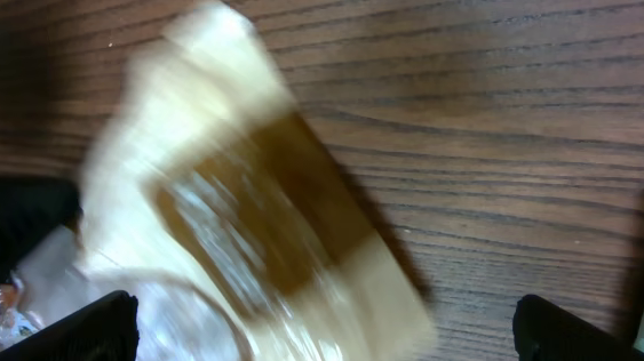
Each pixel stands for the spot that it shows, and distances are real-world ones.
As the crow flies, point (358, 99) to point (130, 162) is 11 centimeters.
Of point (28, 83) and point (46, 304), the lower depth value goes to point (28, 83).
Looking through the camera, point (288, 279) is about 17 centimeters away.
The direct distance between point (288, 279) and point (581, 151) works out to 13 centimeters.
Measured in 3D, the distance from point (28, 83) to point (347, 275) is 18 centimeters.
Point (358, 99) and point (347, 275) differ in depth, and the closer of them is point (358, 99).
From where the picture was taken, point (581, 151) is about 12 centimeters away.
